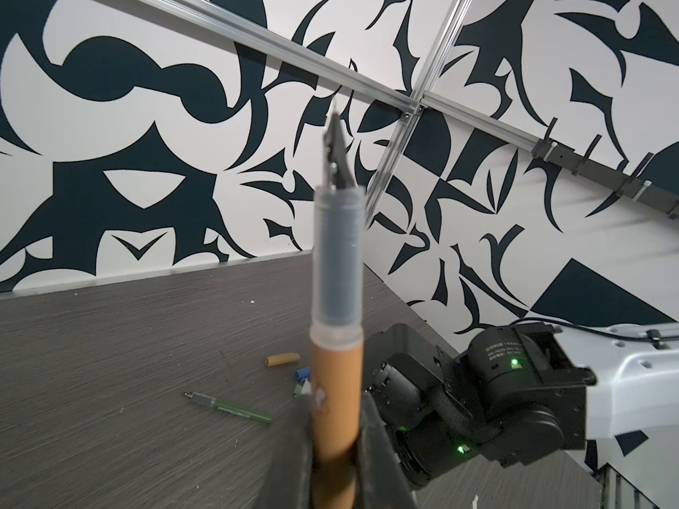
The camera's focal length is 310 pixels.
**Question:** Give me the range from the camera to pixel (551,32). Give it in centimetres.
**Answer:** Around 62.7 cm

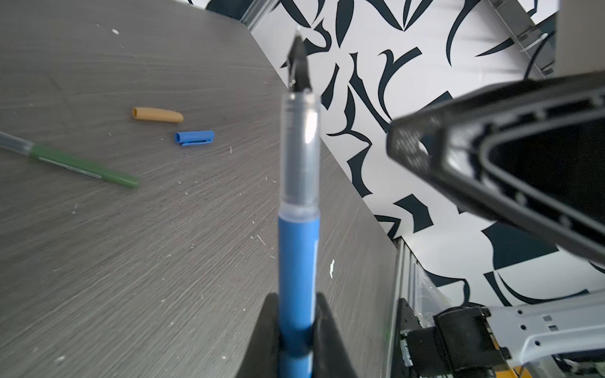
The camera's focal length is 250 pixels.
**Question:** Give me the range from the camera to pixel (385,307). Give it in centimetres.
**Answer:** Around 49.6 cm

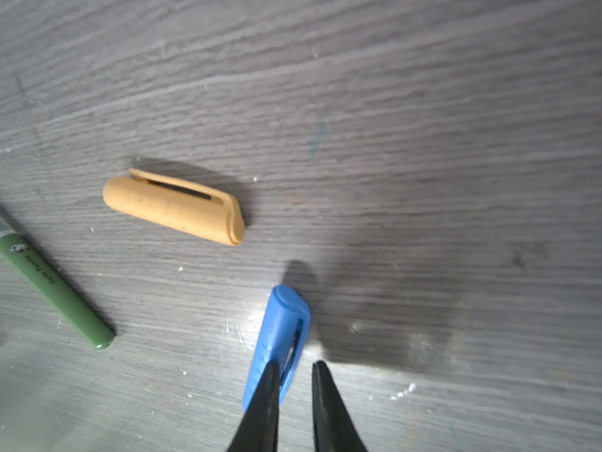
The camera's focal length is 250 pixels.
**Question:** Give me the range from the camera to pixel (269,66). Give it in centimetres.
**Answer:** Around 7.9 cm

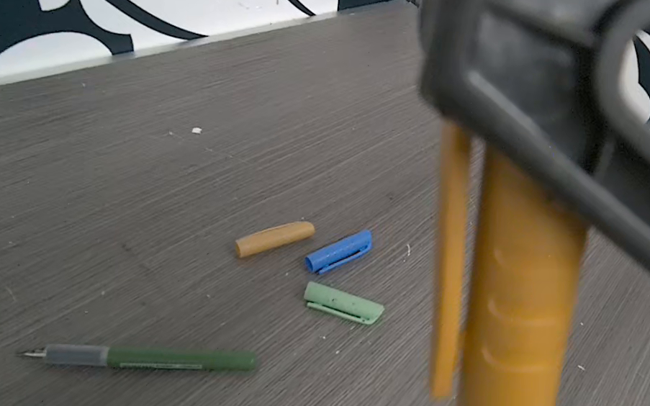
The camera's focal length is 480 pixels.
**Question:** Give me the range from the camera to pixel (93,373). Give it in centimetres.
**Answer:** Around 33.6 cm

